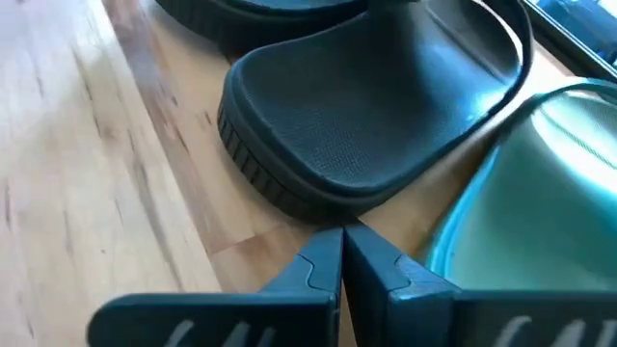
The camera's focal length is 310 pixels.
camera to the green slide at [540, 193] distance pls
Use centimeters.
14.6 cm or so.
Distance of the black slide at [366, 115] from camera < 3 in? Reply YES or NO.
NO
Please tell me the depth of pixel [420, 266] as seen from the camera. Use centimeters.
Around 6.8 cm.
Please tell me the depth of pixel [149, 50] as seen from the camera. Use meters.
Close to 0.146 m.
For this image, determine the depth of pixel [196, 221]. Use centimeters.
The camera is 11.0 cm from pixel [196, 221].
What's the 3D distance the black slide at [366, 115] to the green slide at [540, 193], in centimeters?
approx 9.3 cm
